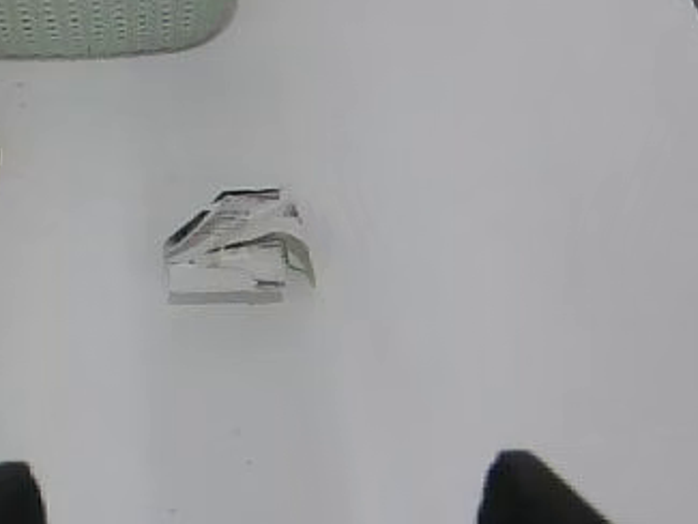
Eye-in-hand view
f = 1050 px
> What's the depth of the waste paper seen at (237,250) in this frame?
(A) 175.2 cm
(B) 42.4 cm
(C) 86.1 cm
(B)
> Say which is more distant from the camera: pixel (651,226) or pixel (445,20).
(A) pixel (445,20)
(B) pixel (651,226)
(A)
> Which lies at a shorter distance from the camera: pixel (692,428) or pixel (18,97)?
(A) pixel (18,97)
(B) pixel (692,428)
(B)
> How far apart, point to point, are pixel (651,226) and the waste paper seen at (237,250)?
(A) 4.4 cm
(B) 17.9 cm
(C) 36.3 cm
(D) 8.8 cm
(B)
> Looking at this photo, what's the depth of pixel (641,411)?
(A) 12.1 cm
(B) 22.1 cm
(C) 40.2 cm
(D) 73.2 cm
(C)
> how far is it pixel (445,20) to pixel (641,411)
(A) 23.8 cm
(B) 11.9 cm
(A)
